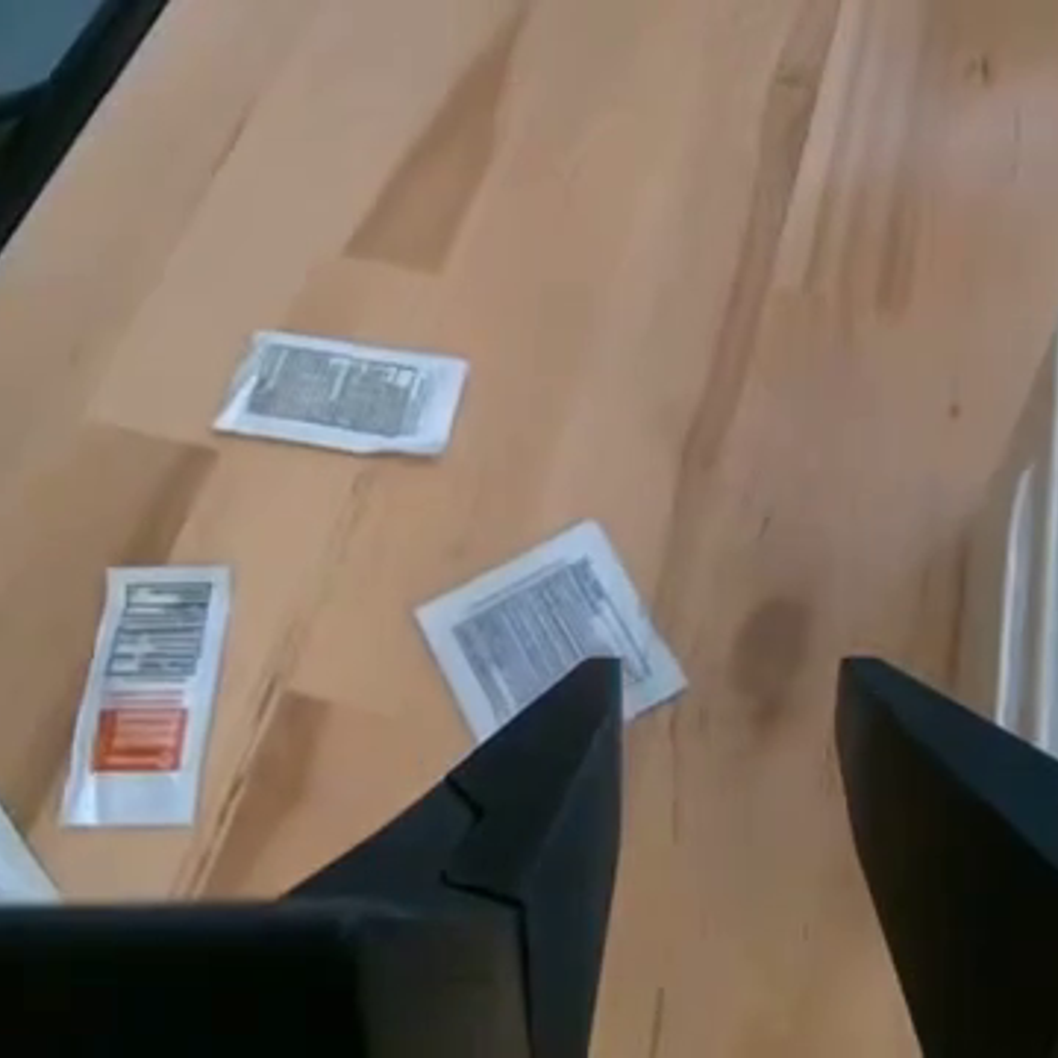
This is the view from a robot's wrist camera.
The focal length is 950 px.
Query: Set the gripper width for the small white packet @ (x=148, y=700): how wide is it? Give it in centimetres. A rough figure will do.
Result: approximately 3 cm
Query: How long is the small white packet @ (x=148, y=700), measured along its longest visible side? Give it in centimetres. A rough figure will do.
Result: approximately 6 cm
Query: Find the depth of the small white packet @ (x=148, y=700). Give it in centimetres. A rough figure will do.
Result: approximately 23 cm
